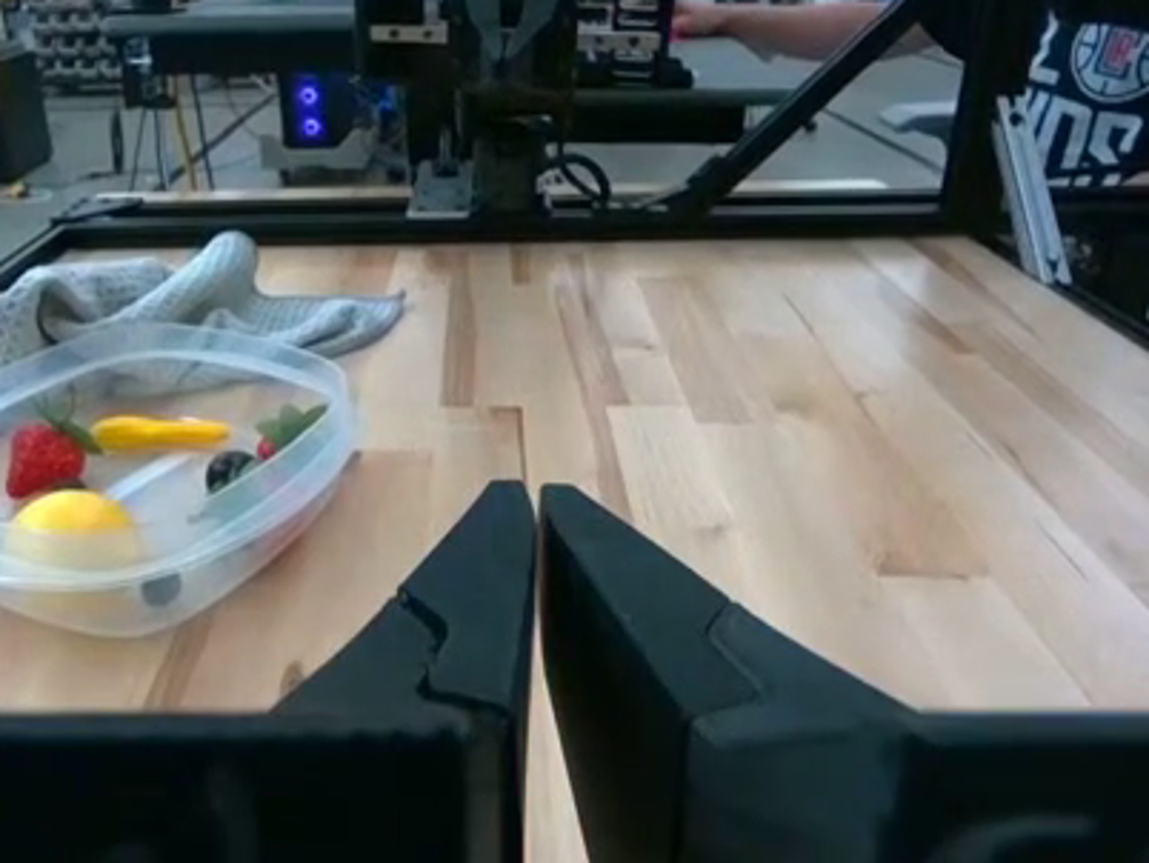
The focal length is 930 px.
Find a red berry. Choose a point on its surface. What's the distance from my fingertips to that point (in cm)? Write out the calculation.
Where the fingertips would meet: pixel (534, 522), depth ≈ 11.0 cm
Red berry: pixel (44, 452), depth ≈ 44.0 cm
Ahead = object depth - fingertip depth = 44.0 - 11.0 = 33.0 cm
Right of the fingertips ≈ -20.3 cm
Down from the fingertips ≈ 2.5 cm
Total distance = √(ahead² + right² + down²) = √(33.0² + (-20.3)² + 2.5²) = 38.8 cm
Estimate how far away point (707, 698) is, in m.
0.06
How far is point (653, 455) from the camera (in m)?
0.47
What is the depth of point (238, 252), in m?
0.63
